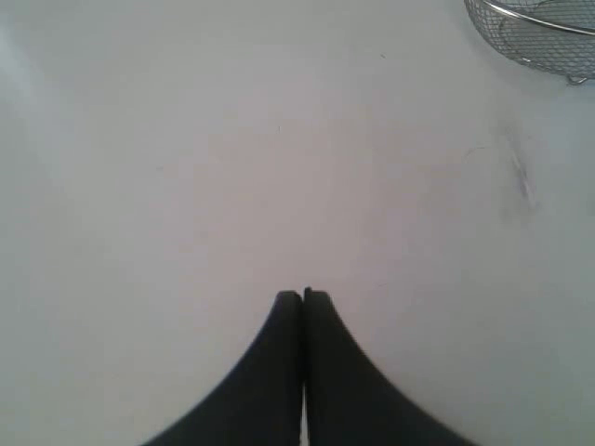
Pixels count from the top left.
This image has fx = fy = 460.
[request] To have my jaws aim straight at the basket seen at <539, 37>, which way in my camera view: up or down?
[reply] Up
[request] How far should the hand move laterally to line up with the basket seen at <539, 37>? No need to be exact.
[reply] Right by 164 mm
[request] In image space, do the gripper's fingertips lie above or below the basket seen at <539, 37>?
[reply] Below
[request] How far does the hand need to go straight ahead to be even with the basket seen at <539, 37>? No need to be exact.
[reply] About 234 mm
